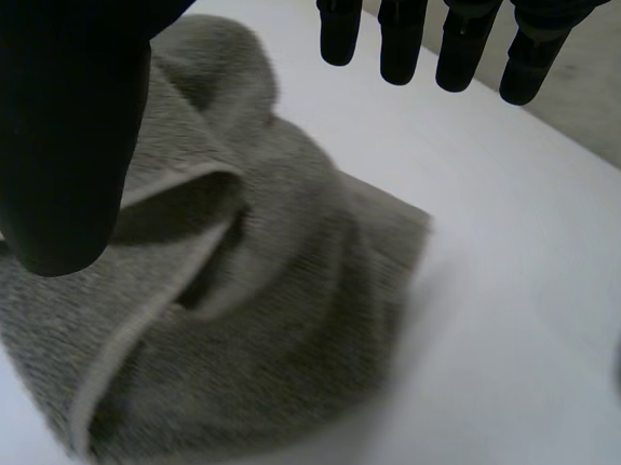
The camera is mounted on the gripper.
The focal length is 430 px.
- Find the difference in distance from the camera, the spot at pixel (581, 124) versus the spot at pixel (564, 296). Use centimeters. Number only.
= 26.5
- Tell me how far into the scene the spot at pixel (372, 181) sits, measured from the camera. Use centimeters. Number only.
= 35.6
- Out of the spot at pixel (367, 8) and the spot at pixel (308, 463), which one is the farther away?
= spot at pixel (367, 8)
